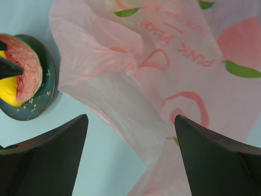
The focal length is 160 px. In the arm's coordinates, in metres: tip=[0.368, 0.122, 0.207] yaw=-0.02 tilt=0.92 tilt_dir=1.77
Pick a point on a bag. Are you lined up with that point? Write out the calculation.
Bag: pixel (134, 118)
Where the gripper would land if lowered straight down: (157, 105)
Offset right in the picture ≈ -0.036 m
Offset up in the picture ≈ -0.023 m
Picture right, in the arm's axes = (cos(yaw), sin(yaw)) = (cos(-0.02), sin(-0.02)) = (1.000, -0.020)
Picture up, in the arm's axes = (-sin(yaw), cos(yaw)) = (0.020, 1.000)
Move = offset right * picture right + offset up * picture up = -0.036 * (1.000, -0.020) + (-0.023) * (0.020, 1.000) = (-0.036, -0.022) m
New position = tip + move = (0.368, 0.122) + (-0.036, -0.022) = (0.332, 0.100) m
Distance to move = sqrt((-0.036)^2 + (-0.022)^2) = 0.042 m
Lined up (within 0.02 m)? 0.042 >= 0.02, so no
